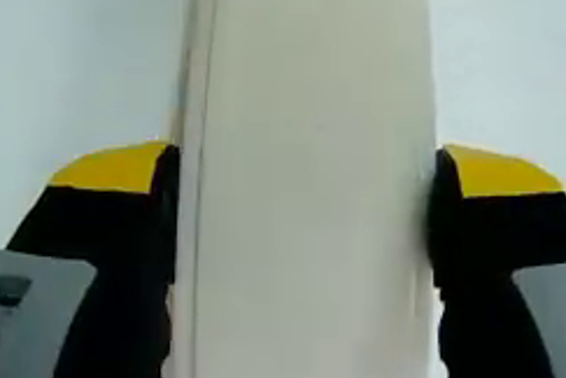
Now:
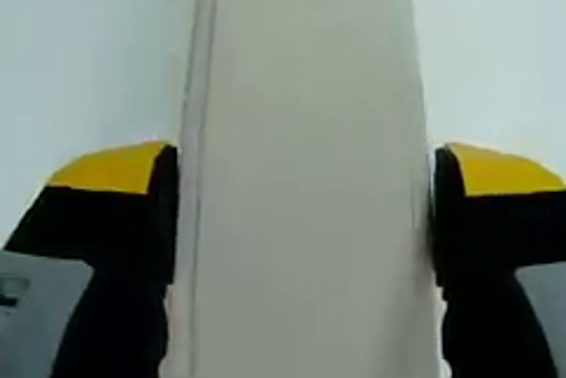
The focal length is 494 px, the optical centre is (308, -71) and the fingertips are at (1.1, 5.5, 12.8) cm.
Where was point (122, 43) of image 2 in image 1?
[114, 70]
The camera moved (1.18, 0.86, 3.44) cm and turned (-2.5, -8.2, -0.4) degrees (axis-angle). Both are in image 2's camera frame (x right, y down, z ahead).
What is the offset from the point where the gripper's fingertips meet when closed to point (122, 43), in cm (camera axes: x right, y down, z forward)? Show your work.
In image 1: (114, 70)
Lens distortion: significant, but it mostly cancels in the depth
With the camera's turn undone = (114, 70) rotated by (2.5, 8.2, 0.4) degrees = (193, 40)
Shift in x = 193 - 122 = 71 px
Pixels from centre = 193 - 308 = -115 px
Depth = (focal length * move right - pixels from centre * move ahead) / shift = (494 * 1.18 - (-115) * 3.44) / 71 = (582.92 - (-395.6)) / 71 = 978.52 / 71 = 13.8 cm
Right of the camera ≈ -5.6 cm
Down from the camera ≈ 3.4 cm
Offset = (right, down, depth) - fingertips = (-5.6, 3.4, 13.8) - (1.1, 5.5, 12.8) = (-6.7, -2.1, 1.0) cm
Between the fingers? no
